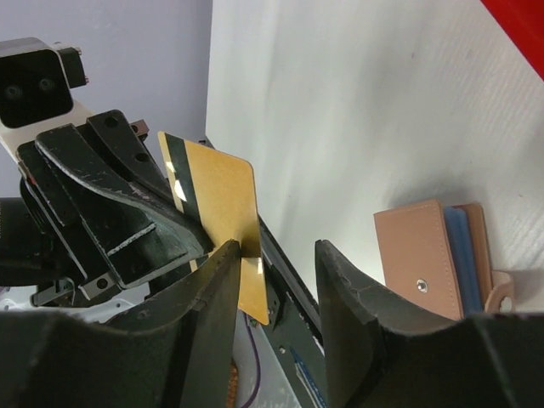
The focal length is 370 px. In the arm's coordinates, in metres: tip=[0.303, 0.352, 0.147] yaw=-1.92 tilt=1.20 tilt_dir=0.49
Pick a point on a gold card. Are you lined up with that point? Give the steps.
Gold card: pixel (211, 176)
Going straight down, the gripper lands at: (487, 210)
Error right in the picture: about -0.010 m
Error up in the picture: about 0.029 m
Picture right, in the arm's axes = (cos(yaw), sin(yaw)) = (cos(-1.92), sin(-1.92)) = (-0.342, -0.940)
Picture up, in the arm's axes = (-sin(yaw), cos(yaw)) = (0.940, -0.342)
Move = error right * picture right + error up * picture up = -0.010 * (-0.342, -0.940) + 0.029 * (0.940, -0.342) = (0.031, -0.001) m
Goal = tip + move = (0.303, 0.352) + (0.031, -0.001) = (0.334, 0.351) m
Distance to move = sqrt(0.031^2 + (-0.001)^2) = 0.031 m
Lined up (within 0.02 m)? 0.031 >= 0.02, so no
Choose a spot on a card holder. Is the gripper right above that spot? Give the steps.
Card holder: pixel (423, 248)
Going straight down, the gripper lands at: (487, 210)
Error right in the picture: about -0.023 m
Error up in the picture: about -0.025 m
Picture right, in the arm's axes = (cos(yaw), sin(yaw)) = (cos(-1.92), sin(-1.92)) = (-0.342, -0.940)
Picture up, in the arm's axes = (-sin(yaw), cos(yaw)) = (0.940, -0.342)
Move = error right * picture right + error up * picture up = -0.023 * (-0.342, -0.940) + (-0.025) * (0.940, -0.342) = (-0.016, 0.030) m
Goal = tip + move = (0.303, 0.352) + (-0.016, 0.030) = (0.287, 0.382) m
Distance to move = sqrt((-0.016)^2 + 0.030^2) = 0.034 m
Lined up (within 0.02 m)? 0.034 >= 0.02, so no
